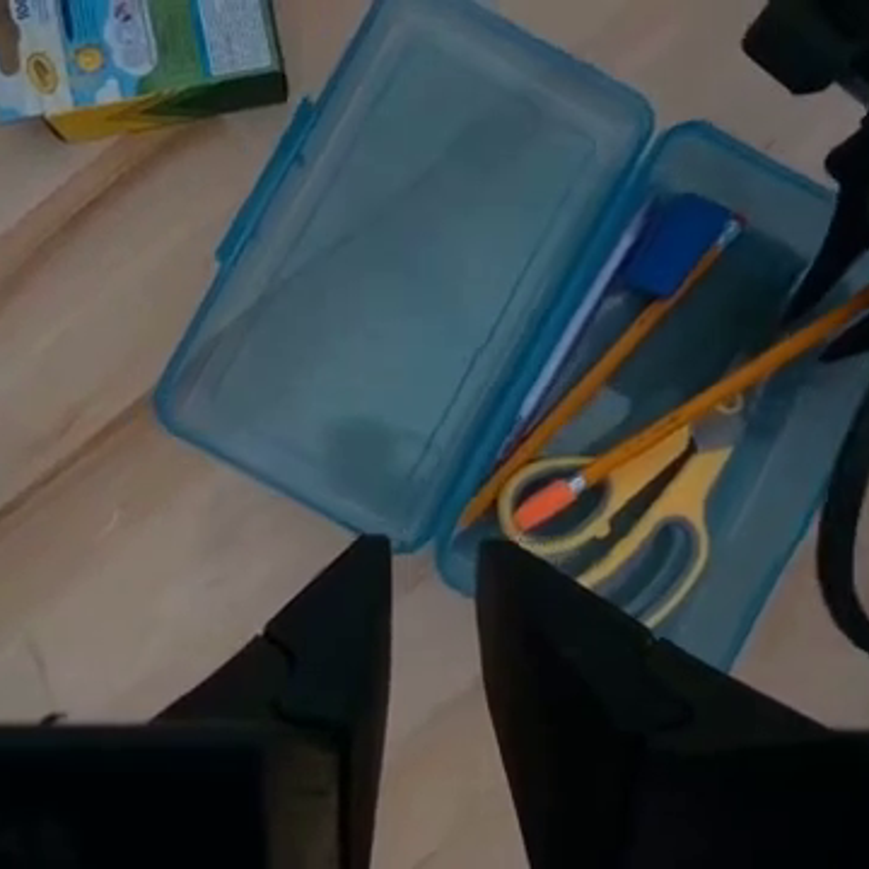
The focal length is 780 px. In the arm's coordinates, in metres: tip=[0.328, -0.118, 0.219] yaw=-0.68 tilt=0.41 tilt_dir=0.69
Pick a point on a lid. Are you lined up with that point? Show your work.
Lid: at (413, 266)
Going straight down, the gripper lands at: (350, 515)
Error right in the image ≈ 0.027 m
Error up in the image ≈ 0.107 m
Image right, in the arm's axes = (cos(yaw), sin(yaw)) = (cos(-0.68), sin(-0.68)) = (0.778, -0.629)
Image up, in the arm's axes = (-sin(yaw), cos(yaw)) = (0.629, 0.778)
Move = error right · image right + error up · image up = 0.027 · (0.778, -0.629) + 0.107 · (0.629, 0.778) = (0.088, 0.066) m
Target = tip + move = (0.328, -0.118) + (0.088, 0.066) = (0.416, -0.052) m
Length of the move = √(0.088² + 0.066²) = 0.110 m
Lined up (within 0.02 m)? 0.110 ≥ 0.02, so no
